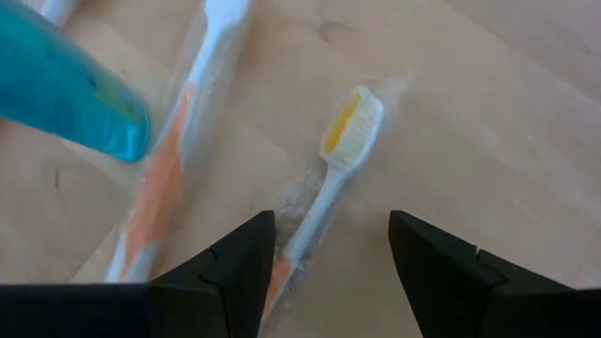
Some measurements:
Prompt: closer one? the pink-white toothbrush located at (352,139) / the blue tube located at (70,89)
(A) the pink-white toothbrush
(B) the blue tube
Response: (B) the blue tube

Prompt: how far the blue tube located at (70,89) from the pink-white toothbrush located at (352,139)
(A) 86 mm
(B) 175 mm
(C) 357 mm
Response: (A) 86 mm

Prompt: How far away does the spot at (297,247) sit from the point where this was shot?
(A) 58 mm
(B) 31 mm
(C) 108 mm
Response: (C) 108 mm

Prompt: The spot at (471,207) and the spot at (156,200): distance?
(A) 57 mm
(B) 115 mm
Response: (B) 115 mm

Prompt: Is the spot at (168,69) more than 150 mm from where the picture was taken?
(A) No
(B) Yes
Response: (A) No

